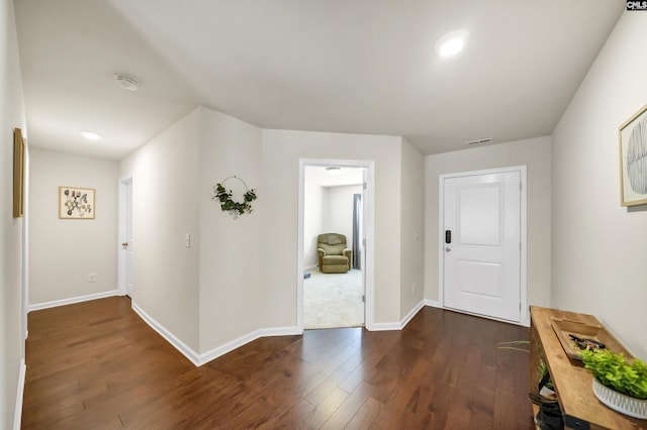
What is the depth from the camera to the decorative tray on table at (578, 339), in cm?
137.8
